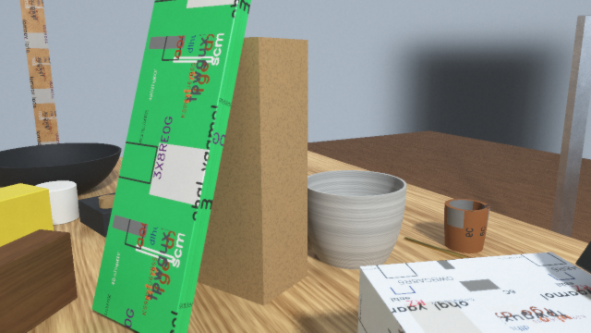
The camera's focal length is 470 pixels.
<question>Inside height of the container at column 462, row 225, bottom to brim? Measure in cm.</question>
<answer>Approx. 3.3 cm</answer>
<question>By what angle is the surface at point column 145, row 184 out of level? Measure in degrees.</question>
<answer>Approx. 71°</answer>
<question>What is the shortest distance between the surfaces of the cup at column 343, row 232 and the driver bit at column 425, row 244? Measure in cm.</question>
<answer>Approx. 2.9 cm</answer>
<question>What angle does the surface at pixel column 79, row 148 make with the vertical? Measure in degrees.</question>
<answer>Approx. 23°</answer>
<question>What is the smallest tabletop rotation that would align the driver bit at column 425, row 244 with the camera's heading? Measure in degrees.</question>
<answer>Approx. 42°</answer>
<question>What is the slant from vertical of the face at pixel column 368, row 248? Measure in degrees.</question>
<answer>Approx. 15°</answer>
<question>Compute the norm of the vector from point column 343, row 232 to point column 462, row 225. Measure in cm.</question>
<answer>Approx. 11.8 cm</answer>
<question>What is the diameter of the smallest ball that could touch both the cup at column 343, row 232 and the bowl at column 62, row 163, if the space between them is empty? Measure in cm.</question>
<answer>Approx. 29.3 cm</answer>
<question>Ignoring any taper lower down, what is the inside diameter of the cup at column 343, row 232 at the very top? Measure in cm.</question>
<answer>Approx. 8.5 cm</answer>
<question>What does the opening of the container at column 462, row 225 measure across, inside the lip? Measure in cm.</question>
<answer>Approx. 3.1 cm</answer>
